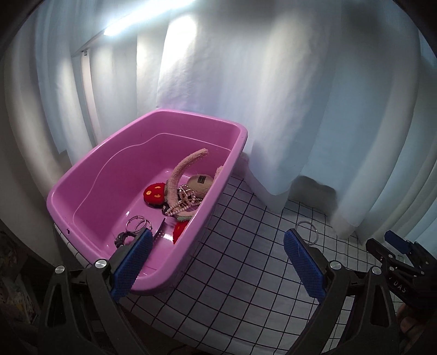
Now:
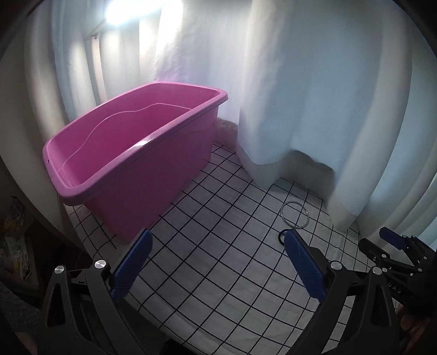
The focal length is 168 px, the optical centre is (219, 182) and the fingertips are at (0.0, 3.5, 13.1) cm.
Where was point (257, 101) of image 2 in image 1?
[280, 140]
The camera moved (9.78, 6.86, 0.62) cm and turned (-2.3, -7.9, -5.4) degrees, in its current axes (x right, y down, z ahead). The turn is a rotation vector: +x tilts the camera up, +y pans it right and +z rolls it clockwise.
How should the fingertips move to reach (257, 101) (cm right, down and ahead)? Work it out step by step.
In image 1: (280, 140)
Lens distortion: large, but it has little effect on this depth
With the camera's turn undone = (280, 140) rotated by (2.3, 7.9, 5.4) degrees = (313, 137)
Shift in x = 313 - 257 = 56 px
Pixels from centre = 313 - 219 = 94 px
Depth = (focal length * move right - pixels from centre * move ahead) / shift = (168 * 9.78 - 94 * 0.62) / 56 = (1643.04 - 58.28) / 56 = 1584.76 / 56 = 28.3 cm
Right of the camera ≈ 7.2 cm
Down from the camera ≈ -15.2 cm
From the fingertips = (right, down, depth) - fingertips = (7.2, -15.2, 28.3) - (0.0, 3.5, 13.1) = (7.2, -18.7, 15.2) cm
Between the fingers? no
